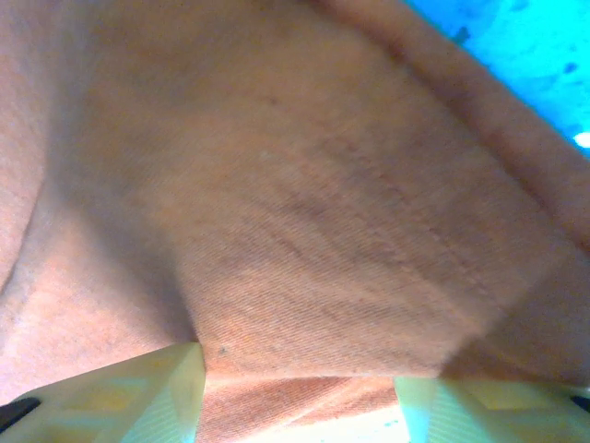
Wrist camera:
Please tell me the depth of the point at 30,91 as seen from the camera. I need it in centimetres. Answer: 7.3 centimetres
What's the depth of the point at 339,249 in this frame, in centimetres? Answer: 7.3 centimetres
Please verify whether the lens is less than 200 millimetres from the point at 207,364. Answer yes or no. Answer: yes
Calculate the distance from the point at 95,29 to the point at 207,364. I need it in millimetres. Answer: 79 millimetres
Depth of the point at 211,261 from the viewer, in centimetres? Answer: 8.4 centimetres
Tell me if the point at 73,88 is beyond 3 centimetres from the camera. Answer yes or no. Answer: yes
